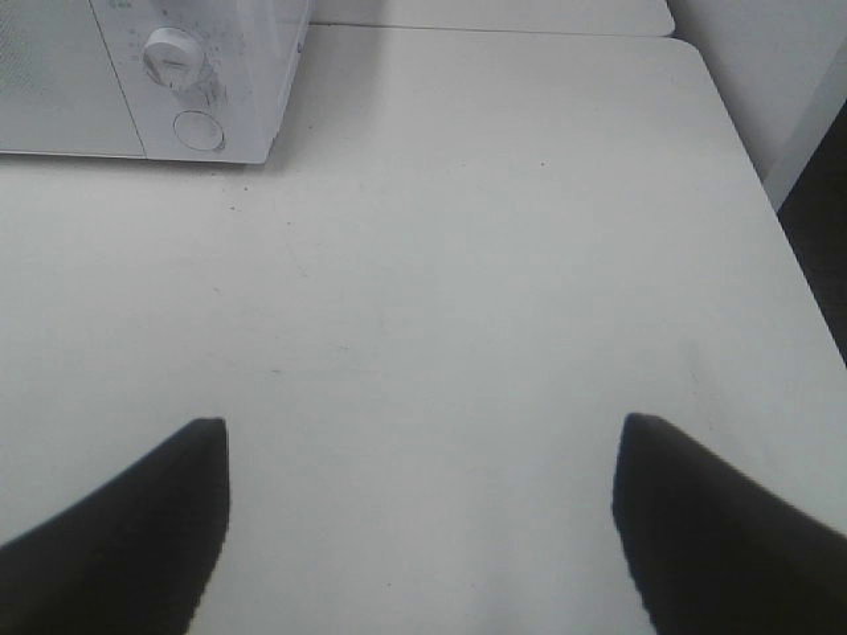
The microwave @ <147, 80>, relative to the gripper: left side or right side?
left

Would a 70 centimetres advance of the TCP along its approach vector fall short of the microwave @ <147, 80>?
No.

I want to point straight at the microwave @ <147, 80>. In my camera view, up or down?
up

